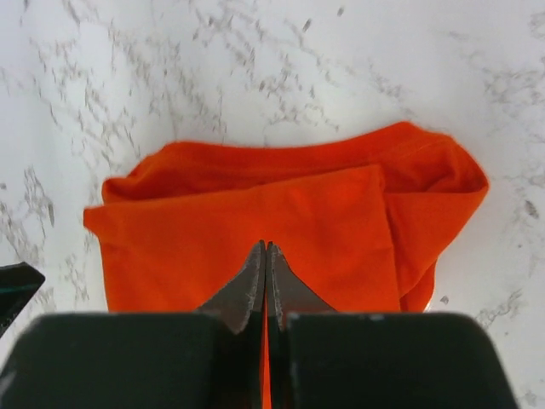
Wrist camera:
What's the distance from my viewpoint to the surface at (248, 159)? 25.4 centimetres.
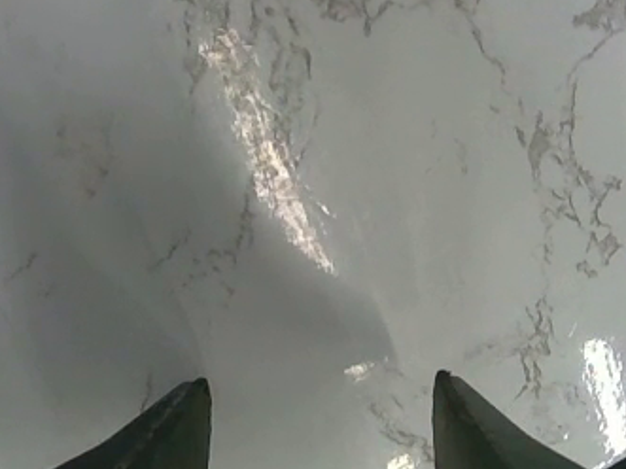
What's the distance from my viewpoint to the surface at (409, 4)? 14.7 centimetres.
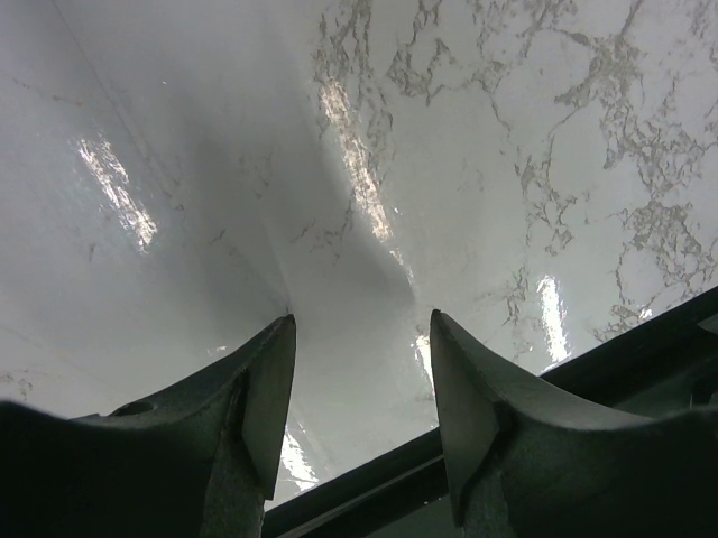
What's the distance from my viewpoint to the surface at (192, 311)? 14.1 centimetres.
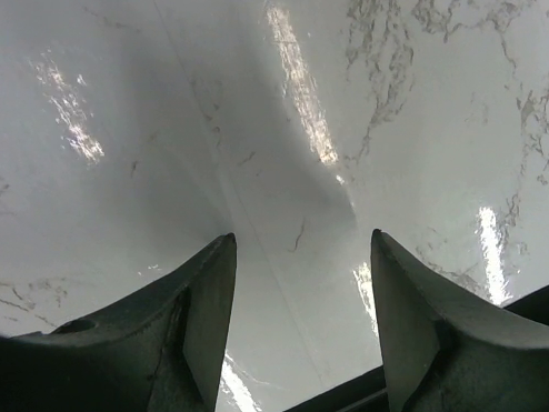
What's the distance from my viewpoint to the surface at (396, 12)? 13.3 centimetres.
